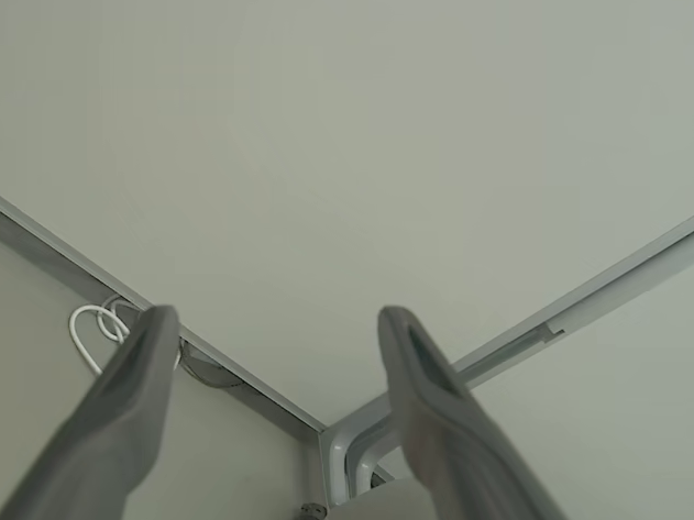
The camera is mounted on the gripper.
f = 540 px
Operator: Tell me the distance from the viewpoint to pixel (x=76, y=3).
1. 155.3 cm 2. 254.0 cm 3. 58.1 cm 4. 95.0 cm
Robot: 3
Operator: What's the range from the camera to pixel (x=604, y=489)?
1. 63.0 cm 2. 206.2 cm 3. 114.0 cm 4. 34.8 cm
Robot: 3
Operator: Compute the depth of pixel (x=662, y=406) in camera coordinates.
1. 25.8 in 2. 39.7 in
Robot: 2
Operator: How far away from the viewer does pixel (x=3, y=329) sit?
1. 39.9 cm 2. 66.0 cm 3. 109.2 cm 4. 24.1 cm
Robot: 2
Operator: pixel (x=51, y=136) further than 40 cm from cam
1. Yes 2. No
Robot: 1
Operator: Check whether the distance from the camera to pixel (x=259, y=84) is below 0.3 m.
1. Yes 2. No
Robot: 2
